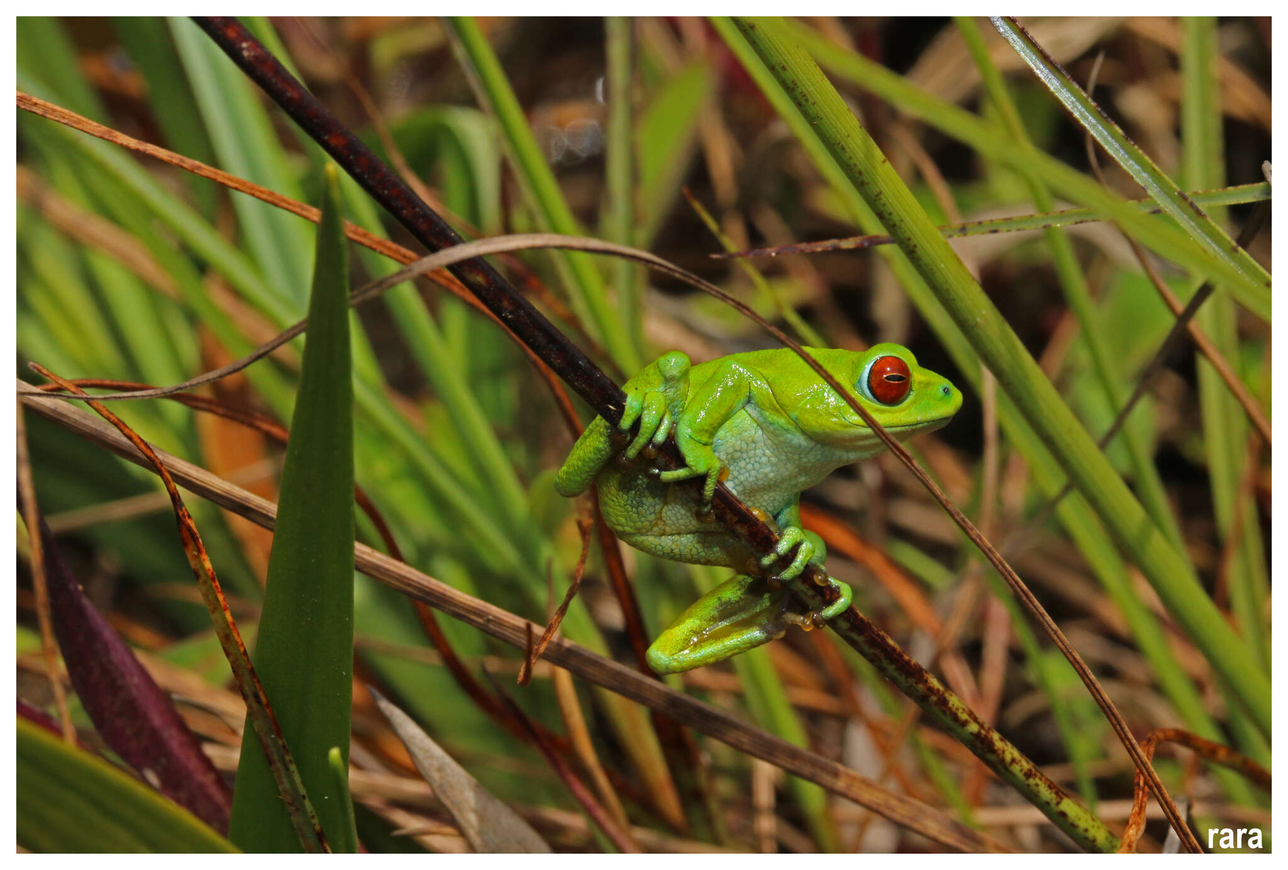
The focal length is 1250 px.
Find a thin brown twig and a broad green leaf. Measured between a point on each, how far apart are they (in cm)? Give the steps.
Thin brown twig: pixel (853, 404), depth ~ 16.5 cm
Broad green leaf: pixel (307, 571), depth ~ 16.9 cm
Offset across the image ~ 7.6 cm
Depth offset = 16.9 - 16.5 = 0.4 cm
Total distance = sqrt(offset across the image**2 + depth offset**2) = sqrt(7.6**2 + 0.4**2) = 7.6 cm
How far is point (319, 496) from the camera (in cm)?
16.1
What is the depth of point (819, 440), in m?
0.19
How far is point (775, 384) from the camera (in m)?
0.19
